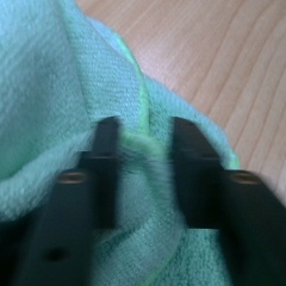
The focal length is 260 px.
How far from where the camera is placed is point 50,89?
100 mm

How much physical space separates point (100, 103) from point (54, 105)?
0.02 metres

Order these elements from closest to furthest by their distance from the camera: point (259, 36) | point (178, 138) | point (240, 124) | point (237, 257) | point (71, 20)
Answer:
point (237, 257) < point (178, 138) < point (71, 20) < point (240, 124) < point (259, 36)

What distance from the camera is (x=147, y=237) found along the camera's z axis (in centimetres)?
9.9

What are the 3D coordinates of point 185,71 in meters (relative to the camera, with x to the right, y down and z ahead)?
(0.024, -0.041, 0.149)

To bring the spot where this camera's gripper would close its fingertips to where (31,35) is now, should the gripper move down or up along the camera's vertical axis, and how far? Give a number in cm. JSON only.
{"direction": "up", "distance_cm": 4.6}

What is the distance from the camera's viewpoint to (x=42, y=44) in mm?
95

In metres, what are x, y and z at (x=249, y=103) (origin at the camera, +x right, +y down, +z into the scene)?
(0.059, -0.022, 0.146)

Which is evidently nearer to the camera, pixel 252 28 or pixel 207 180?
pixel 207 180

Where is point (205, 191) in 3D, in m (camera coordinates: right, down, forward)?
(0.019, 0.015, 0.080)

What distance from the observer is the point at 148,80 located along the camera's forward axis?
13.8 centimetres

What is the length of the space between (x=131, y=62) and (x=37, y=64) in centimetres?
5.3

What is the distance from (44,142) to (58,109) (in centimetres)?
1.5

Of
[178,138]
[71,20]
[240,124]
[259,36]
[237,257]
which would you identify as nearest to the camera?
[237,257]

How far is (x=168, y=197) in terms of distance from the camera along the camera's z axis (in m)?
0.10

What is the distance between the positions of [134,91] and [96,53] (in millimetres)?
25

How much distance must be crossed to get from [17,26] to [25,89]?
0.02 m

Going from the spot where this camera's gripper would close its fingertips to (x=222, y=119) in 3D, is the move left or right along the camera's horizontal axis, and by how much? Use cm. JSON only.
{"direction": "right", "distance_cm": 3.9}

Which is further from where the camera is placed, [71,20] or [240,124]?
[240,124]

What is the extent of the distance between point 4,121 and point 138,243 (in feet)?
0.22

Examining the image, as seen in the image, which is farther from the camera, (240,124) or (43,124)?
(240,124)

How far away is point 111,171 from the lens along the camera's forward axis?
77mm

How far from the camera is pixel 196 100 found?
14.3 cm

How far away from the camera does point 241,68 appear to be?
6.05 inches

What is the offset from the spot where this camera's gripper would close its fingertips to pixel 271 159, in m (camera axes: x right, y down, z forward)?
(0.062, 0.002, 0.022)

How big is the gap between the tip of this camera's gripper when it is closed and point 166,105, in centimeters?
3.0

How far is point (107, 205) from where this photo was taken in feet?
0.25
